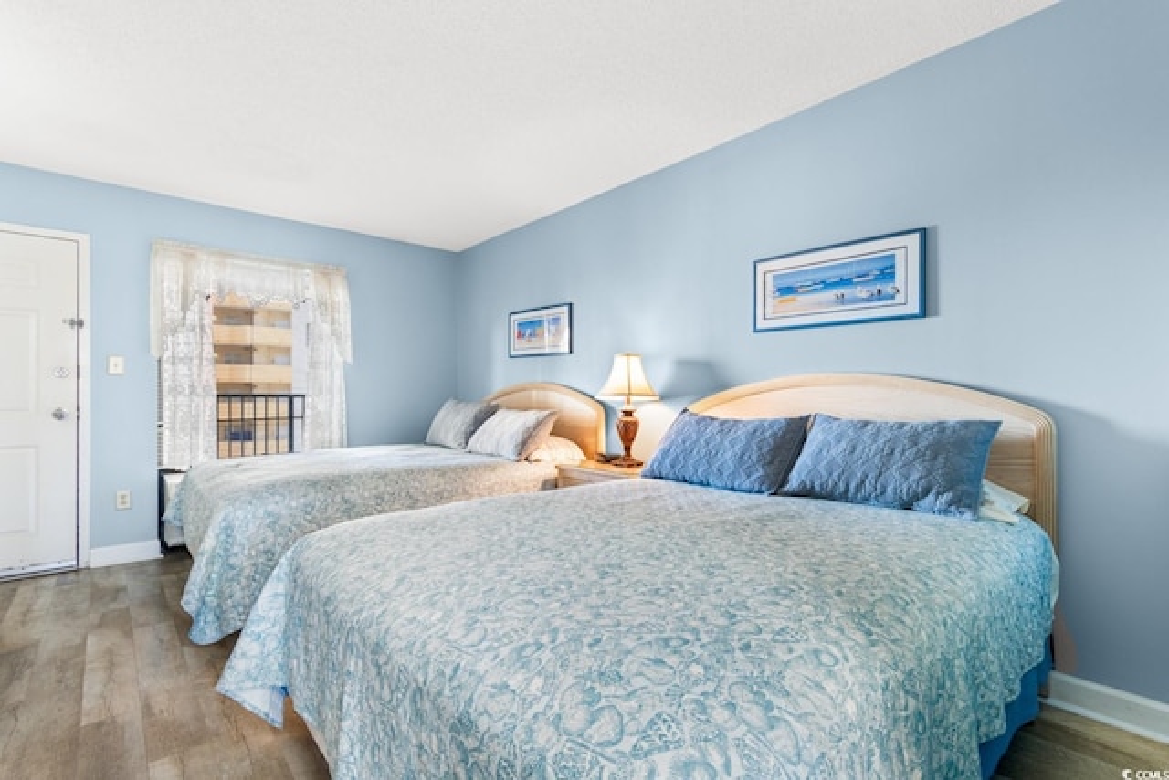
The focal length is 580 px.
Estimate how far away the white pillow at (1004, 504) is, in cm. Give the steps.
Edge pixels: (981, 497), (1029, 508)
Actual size: about 15.3 cm
Size in pixels = sqrt((1029 - 981)^2 + (508 - 497)^2) = 49 px
Depth = focal length * actual size / size in pixels = 580 * 15.3 / 49 = 181.1 cm
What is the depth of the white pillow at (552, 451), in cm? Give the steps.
Edge pixels: (532, 452), (586, 458)
Actual size: about 33.2 cm
Size in pixels = sqrt((586 - 532)^2 + (458 - 452)^2) = 54 px
Depth = focal length * actual size / size in pixels = 580 * 33.2 / 54 = 356.6 cm
